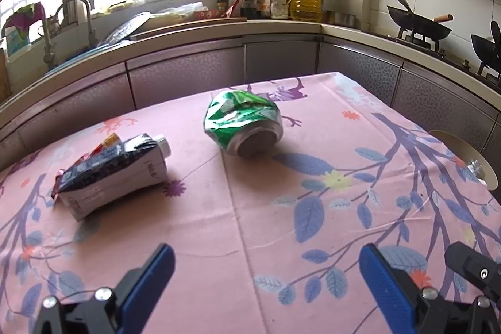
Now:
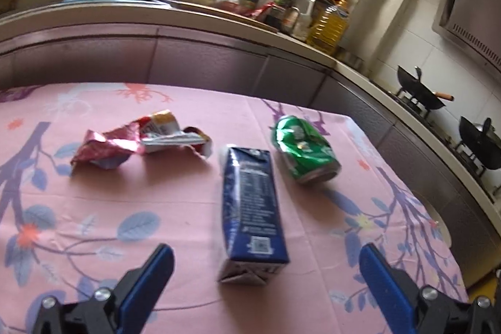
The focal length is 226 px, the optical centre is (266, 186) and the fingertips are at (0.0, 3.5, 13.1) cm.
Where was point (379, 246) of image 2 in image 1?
[360, 209]
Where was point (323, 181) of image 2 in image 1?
[272, 146]
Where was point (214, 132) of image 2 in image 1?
[174, 135]
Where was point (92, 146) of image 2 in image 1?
[58, 180]
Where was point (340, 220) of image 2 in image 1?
[293, 185]
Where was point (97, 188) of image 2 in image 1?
[68, 210]
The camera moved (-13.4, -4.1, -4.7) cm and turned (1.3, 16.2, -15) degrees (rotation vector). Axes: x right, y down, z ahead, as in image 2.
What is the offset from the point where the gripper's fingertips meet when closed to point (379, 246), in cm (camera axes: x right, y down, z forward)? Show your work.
Same point in image 1: (360, 209)
Lens distortion: too large to triangulate
Estimated depth: about 27.6 cm
Right of the camera: about 15.6 cm
Down from the camera: about 8.2 cm
From the fingertips = (right, down, depth) - fingertips = (15.6, 8.2, 27.6) - (0.0, 3.5, 13.1) = (15.6, 4.7, 14.5) cm
If I closed now, would that point be between the fingertips? no
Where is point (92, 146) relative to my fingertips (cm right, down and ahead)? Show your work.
Same point in image 1: (58, 180)
Lens distortion: too large to triangulate
Estimated depth: about 16.4 cm
Right of the camera: about -16.4 cm
Down from the camera: about -3.8 cm
From the fingertips = (right, down, depth) - fingertips = (-16.4, -3.8, 16.4) - (0.0, 3.5, 13.1) = (-16.4, -7.3, 3.3) cm
If I closed now, would that point be between the fingertips? no
